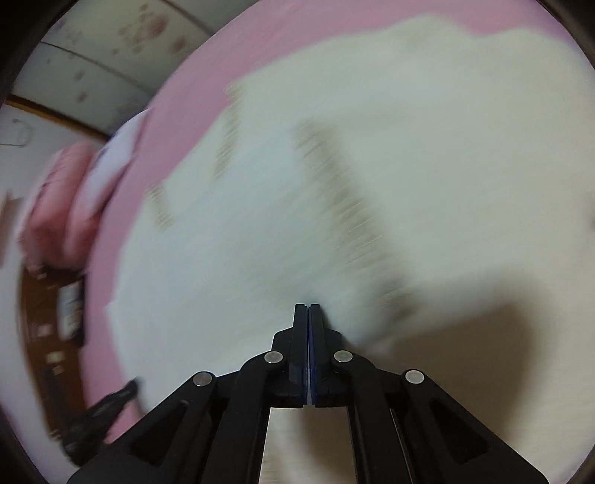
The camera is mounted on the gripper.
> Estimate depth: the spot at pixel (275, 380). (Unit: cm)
around 7.1 cm
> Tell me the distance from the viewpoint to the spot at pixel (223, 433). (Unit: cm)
around 4.2 cm
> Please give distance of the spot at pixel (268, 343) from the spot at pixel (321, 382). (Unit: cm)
around 6.3 cm
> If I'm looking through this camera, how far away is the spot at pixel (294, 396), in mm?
around 64 mm
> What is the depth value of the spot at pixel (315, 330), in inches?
around 3.7 in
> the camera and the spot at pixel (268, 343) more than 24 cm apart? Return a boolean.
false
